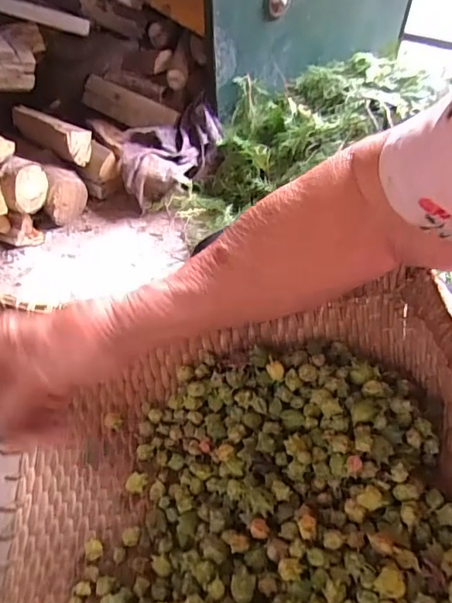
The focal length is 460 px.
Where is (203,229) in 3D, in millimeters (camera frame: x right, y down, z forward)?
(-52, -166, 1097)

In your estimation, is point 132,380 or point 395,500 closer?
point 395,500

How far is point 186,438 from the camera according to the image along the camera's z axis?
1.271 ft

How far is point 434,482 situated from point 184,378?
21.2 centimetres

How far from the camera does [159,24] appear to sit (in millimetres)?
1296

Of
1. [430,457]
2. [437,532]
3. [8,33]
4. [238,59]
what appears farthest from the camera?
[238,59]

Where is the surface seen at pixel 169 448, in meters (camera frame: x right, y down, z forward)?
(-0.049, 0.128, 0.389)

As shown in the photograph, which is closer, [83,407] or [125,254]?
[83,407]

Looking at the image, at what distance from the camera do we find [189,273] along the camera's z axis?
312mm

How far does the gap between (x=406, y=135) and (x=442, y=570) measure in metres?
0.248

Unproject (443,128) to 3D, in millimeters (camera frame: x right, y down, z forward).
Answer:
(116, -91, 251)

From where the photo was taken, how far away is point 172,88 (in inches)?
50.88

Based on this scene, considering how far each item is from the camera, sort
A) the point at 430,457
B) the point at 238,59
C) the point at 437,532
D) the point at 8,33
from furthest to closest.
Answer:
the point at 238,59
the point at 8,33
the point at 430,457
the point at 437,532

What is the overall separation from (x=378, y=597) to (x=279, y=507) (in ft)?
0.268

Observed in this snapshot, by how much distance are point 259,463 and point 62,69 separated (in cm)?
140.7

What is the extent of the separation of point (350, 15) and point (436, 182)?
1.321 metres

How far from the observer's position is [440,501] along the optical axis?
283mm

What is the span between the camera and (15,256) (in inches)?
41.57

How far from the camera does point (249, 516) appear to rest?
310mm

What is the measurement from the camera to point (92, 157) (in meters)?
1.161

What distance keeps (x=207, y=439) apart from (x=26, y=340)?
16.1cm

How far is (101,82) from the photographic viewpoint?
1334 mm

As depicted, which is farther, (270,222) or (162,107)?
(162,107)
